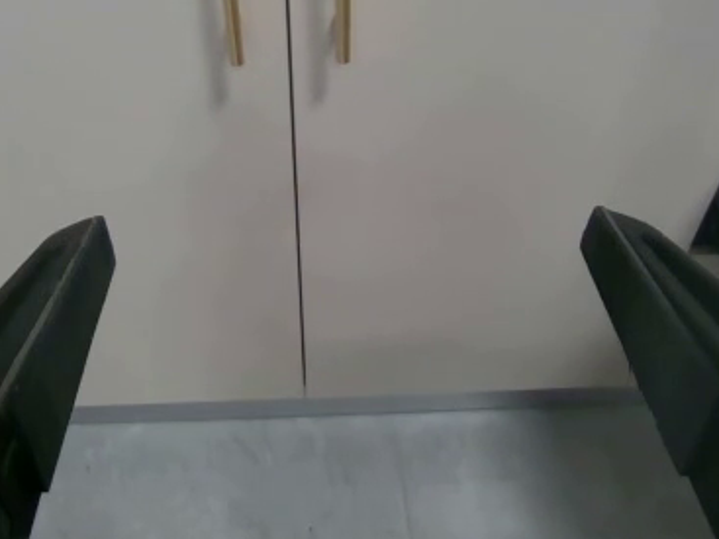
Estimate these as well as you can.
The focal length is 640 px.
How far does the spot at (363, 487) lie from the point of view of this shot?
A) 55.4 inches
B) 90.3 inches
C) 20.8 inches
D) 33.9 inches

D) 33.9 inches

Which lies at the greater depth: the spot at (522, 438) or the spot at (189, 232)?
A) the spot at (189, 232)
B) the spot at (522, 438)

B) the spot at (522, 438)

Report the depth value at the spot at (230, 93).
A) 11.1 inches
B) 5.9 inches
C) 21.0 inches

C) 21.0 inches

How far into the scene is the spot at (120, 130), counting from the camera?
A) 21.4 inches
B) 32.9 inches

A) 21.4 inches

